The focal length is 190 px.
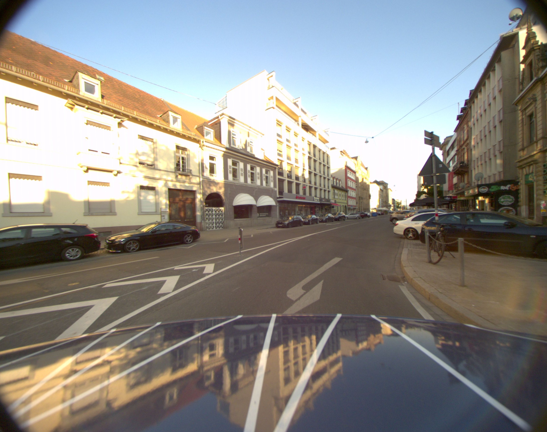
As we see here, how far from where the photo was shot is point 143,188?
45.2ft

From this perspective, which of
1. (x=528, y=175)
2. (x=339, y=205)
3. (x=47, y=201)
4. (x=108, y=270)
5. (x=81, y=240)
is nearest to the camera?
(x=108, y=270)

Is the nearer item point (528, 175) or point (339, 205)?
point (528, 175)

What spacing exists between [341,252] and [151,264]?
750 centimetres

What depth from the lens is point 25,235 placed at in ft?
22.3

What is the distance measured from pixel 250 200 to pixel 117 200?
11448 mm

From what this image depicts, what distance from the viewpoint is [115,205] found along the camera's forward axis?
1236cm

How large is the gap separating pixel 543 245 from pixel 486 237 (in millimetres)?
1078

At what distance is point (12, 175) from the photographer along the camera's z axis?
9.13 m

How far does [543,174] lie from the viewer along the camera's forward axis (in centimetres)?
1310

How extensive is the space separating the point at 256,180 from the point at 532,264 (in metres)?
21.8

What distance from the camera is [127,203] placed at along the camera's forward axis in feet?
42.3

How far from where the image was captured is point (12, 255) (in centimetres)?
640

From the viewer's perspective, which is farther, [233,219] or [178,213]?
[233,219]

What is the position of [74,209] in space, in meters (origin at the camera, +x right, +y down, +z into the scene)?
(-11.28, -0.47, 10.84)

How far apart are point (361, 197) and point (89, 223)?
7422 cm

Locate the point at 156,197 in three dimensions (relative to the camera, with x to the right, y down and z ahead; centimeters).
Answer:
(-884, -157, 1437)

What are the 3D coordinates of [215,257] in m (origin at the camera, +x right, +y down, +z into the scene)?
(-2.47, 1.63, 8.09)

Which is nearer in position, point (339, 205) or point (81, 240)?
point (81, 240)

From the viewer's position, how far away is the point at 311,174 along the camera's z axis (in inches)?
1517

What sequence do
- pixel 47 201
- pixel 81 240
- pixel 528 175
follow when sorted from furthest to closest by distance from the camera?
pixel 528 175
pixel 47 201
pixel 81 240

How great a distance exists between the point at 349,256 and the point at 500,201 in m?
19.6

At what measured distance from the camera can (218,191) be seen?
1916 cm
